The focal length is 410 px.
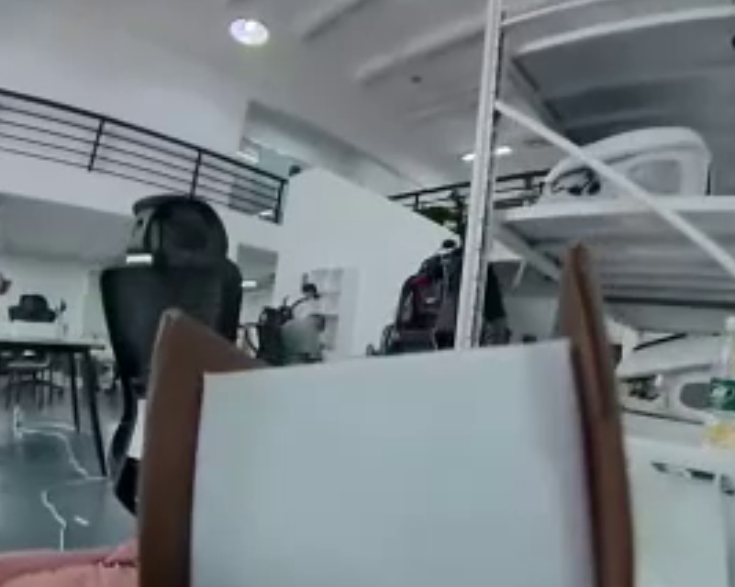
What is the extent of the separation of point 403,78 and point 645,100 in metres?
7.220

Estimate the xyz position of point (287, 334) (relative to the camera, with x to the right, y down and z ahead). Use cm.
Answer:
(-75.1, 37.4, 389.8)

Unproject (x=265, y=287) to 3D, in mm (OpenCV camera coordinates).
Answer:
(-1697, -114, 7013)

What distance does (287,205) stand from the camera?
6.723 m

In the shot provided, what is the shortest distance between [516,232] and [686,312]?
1.004 metres

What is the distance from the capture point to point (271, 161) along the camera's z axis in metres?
7.259

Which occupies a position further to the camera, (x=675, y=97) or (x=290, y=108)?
(x=290, y=108)

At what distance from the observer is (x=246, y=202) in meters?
6.813

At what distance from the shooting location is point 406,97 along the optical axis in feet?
25.910

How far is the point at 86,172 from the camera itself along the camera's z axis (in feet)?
16.951

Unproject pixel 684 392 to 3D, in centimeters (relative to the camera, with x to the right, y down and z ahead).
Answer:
(84.4, 23.6, 89.3)

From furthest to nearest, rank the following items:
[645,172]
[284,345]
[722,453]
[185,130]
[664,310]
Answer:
[185,130], [284,345], [664,310], [645,172], [722,453]

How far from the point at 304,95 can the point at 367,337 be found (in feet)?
15.852

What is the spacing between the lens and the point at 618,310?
1.596 metres

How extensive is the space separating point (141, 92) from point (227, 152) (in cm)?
153.8

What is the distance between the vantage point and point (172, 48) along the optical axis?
581.8 centimetres

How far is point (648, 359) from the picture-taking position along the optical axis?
1032 millimetres

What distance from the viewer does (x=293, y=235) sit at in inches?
251.96

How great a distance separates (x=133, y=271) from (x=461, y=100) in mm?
7745

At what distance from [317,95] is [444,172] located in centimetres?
351.9

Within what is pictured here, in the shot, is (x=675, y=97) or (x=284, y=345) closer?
(x=675, y=97)

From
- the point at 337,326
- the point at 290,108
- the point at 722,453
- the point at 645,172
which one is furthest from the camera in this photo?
the point at 290,108
